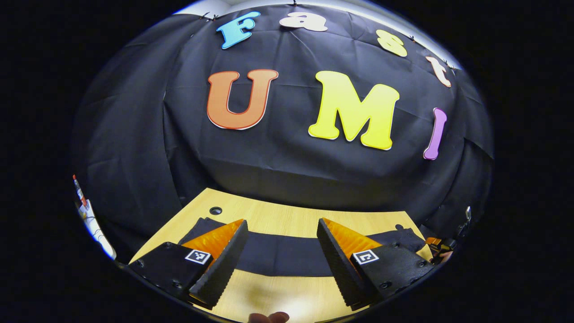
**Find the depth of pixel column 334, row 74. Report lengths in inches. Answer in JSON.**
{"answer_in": 16.9}

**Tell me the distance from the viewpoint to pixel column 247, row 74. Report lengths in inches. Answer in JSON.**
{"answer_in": 18.8}

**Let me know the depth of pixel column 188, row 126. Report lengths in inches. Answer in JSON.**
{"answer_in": 22.0}

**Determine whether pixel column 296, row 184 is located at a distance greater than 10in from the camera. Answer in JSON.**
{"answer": true}

